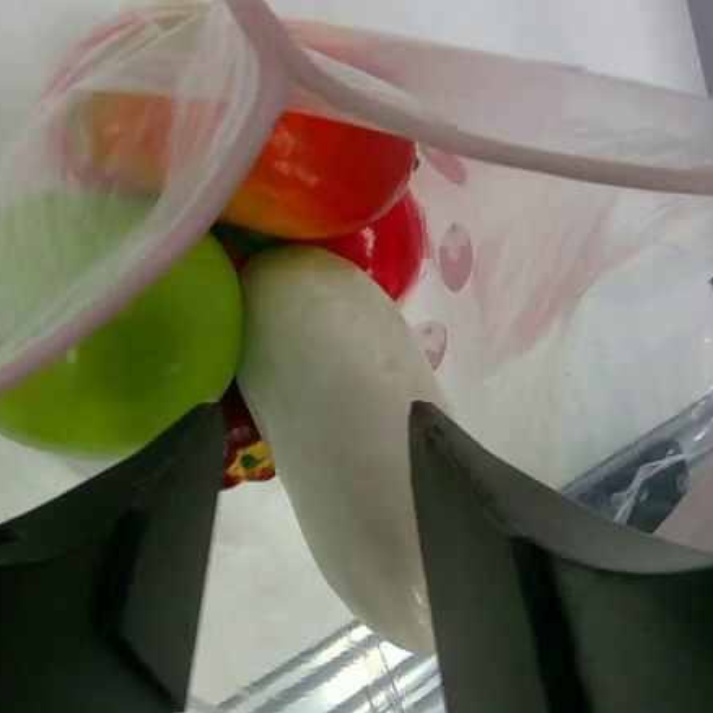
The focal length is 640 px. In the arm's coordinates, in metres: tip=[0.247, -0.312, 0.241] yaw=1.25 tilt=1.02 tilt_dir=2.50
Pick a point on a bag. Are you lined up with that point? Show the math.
Bag: at (526, 215)
Where the gripper would land if it went straight down: (134, 398)
Offset right in the image: about 0.280 m
Offset up in the image: about 0.130 m
Image right, in the arm's axes = (cos(yaw), sin(yaw)) = (cos(1.25), sin(1.25)) = (0.315, 0.949)
Image up, in the arm's axes = (-sin(yaw), cos(yaw)) = (-0.949, 0.315)
Move = offset right * image right + offset up * image up = 0.280 * (0.315, 0.949) + 0.130 * (-0.949, 0.315) = (-0.035, 0.307) m
Goal = tip + move = (0.247, -0.312) + (-0.035, 0.307) = (0.212, -0.005) m
Length of the move = sqrt((-0.035)^2 + 0.307^2) = 0.309 m
Lined up (within 0.02 m)? 0.309 >= 0.02, so no
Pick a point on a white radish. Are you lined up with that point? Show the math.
White radish: at (354, 402)
Where the gripper would land if it went straight down: (134, 398)
Offset right in the image: about 0.020 m
Offset up in the image: about 0.003 m
Image right, in the arm's axes = (cos(yaw), sin(yaw)) = (cos(1.25), sin(1.25)) = (0.315, 0.949)
Image up, in the arm's axes = (-sin(yaw), cos(yaw)) = (-0.949, 0.315)
Move = offset right * image right + offset up * image up = 0.020 * (0.315, 0.949) + 0.003 * (-0.949, 0.315) = (0.003, 0.020) m
Goal = tip + move = (0.247, -0.312) + (0.003, 0.020) = (0.250, -0.292) m
Length of the move = sqrt(0.003^2 + 0.020^2) = 0.02022 m
Lined up (within 0.02 m)? 0.02022 >= 0.02, so no
